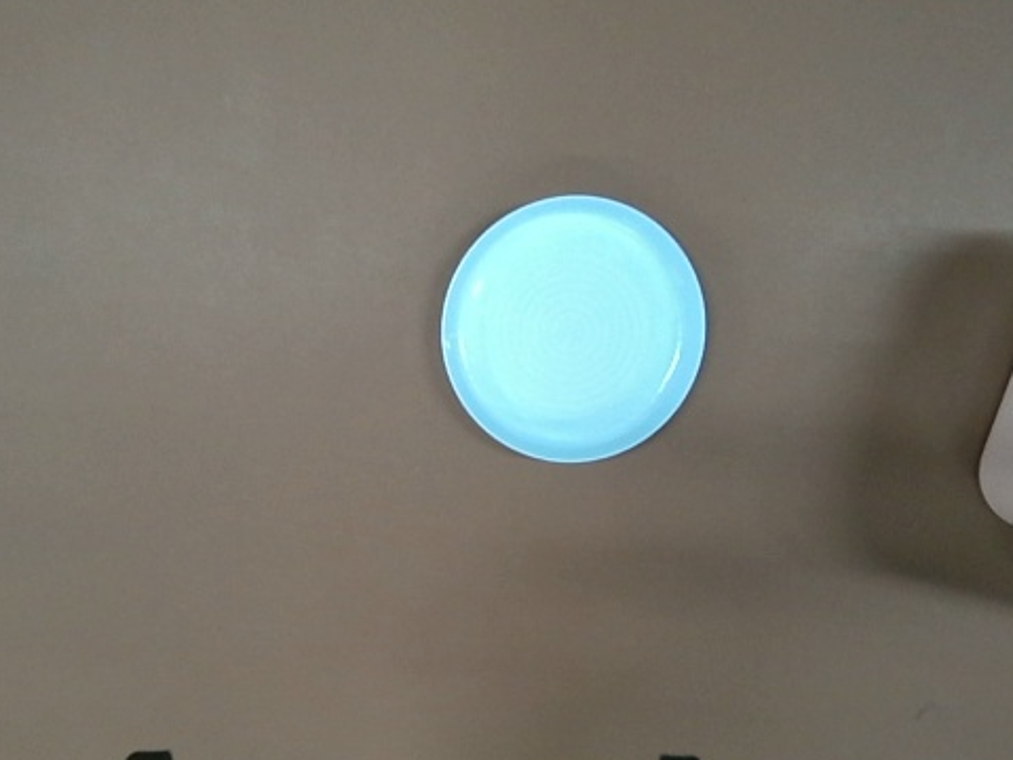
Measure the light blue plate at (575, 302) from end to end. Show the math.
Real size: about 18.5 cm
Endpoints: (572, 197), (572, 461)
Size in the image = 461 - 197 = 264 px
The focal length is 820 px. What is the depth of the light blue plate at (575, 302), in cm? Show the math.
Depth = focal length * real size / size in the image = 820 * 18.5 / 264 = 57.5 cm
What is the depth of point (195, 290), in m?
0.60
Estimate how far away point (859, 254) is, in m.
0.58
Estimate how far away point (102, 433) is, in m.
0.62
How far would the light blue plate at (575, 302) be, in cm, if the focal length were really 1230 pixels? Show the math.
Depth = focal length * real size / size in the image = 1230 * 18.5 / 264 = 86.2 cm
